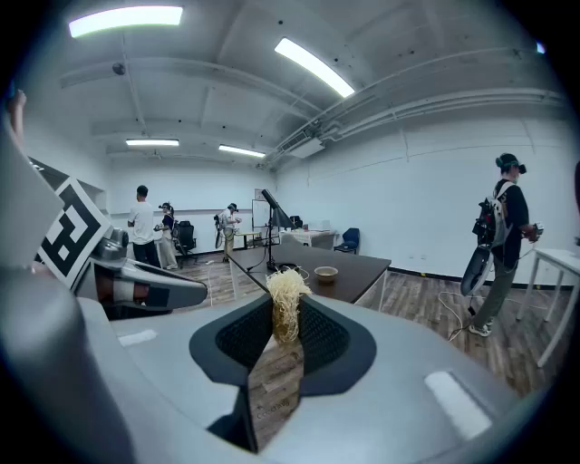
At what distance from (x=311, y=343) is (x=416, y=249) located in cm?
280.1

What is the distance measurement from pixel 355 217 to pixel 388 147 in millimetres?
1546

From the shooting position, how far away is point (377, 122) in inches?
70.12

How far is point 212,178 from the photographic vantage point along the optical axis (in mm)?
3644

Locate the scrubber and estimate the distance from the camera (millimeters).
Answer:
(288, 298), 95 millimeters

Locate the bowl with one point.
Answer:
[325,271]

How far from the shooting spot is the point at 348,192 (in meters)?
2.838

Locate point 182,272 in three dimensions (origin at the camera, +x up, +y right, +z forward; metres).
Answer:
(-0.941, -2.282, 2.418)

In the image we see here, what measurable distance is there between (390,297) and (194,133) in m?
4.835

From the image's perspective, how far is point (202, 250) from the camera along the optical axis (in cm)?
354.8

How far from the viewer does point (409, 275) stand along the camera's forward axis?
75.05 inches

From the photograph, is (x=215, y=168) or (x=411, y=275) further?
(x=215, y=168)

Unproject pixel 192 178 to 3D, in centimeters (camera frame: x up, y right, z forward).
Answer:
(143.4, -275.8, 329.9)

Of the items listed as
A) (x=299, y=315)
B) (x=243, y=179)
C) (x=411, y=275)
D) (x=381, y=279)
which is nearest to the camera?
(x=299, y=315)

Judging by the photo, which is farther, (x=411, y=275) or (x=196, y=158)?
(x=196, y=158)

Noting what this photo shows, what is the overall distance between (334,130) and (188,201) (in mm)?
4014

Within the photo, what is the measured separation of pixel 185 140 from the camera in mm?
2604

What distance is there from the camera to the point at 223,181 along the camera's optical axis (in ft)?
12.608

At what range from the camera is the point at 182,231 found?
3154 mm
